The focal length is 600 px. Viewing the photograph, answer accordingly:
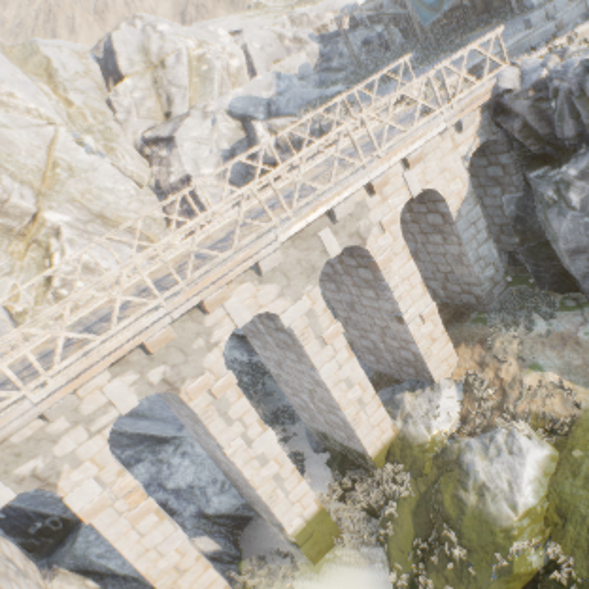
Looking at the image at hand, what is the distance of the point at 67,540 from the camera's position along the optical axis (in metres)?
17.0

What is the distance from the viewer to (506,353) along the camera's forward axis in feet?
55.3

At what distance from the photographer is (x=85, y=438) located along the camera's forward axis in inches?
523

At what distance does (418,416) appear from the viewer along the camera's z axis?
17222mm

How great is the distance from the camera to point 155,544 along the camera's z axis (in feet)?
46.5

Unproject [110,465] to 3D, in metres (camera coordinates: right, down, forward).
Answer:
(-3.76, 3.68, 13.57)

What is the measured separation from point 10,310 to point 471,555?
66.5 ft

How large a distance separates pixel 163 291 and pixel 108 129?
21.0m

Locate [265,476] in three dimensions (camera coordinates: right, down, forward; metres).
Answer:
(-0.64, 4.62, 15.33)

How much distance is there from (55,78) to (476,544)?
104 feet

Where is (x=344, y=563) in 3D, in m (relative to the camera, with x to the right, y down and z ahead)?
(1.39, 7.28, 15.87)

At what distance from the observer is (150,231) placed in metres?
31.0

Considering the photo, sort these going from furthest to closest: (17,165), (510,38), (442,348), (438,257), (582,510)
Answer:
(17,165) → (510,38) → (438,257) → (442,348) → (582,510)

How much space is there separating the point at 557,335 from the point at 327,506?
8.50 meters

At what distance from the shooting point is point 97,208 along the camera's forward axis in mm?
30038

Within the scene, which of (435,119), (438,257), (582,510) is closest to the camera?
(582,510)

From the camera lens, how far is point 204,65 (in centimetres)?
3529

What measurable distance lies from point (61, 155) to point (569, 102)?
2290 centimetres

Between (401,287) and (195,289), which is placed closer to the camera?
(195,289)

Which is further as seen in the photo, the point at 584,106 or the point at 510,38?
the point at 510,38

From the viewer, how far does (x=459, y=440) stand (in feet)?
51.7

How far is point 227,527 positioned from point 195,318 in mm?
8189
